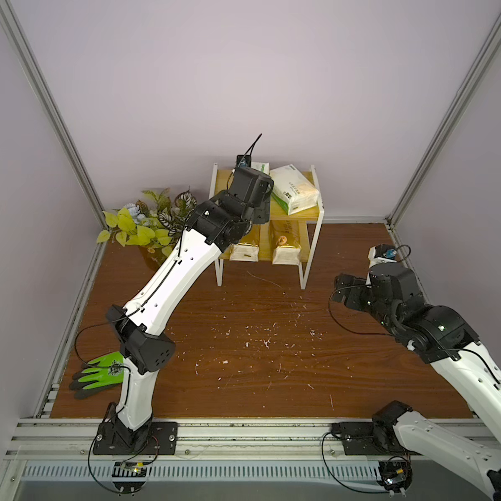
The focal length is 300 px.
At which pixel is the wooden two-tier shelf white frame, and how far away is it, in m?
(290, 239), 0.846 m
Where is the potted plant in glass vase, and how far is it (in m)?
(148, 222), 0.937 m
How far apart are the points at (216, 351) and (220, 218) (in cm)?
53.0
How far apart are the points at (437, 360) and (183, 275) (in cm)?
40.7
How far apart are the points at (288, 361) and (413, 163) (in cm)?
79.7
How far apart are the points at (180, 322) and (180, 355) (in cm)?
10.7
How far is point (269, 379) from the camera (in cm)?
84.5
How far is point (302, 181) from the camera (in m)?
0.78
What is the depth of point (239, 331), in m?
0.93
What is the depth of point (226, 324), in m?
0.95
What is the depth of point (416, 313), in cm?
50.4
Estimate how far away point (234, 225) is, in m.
0.51
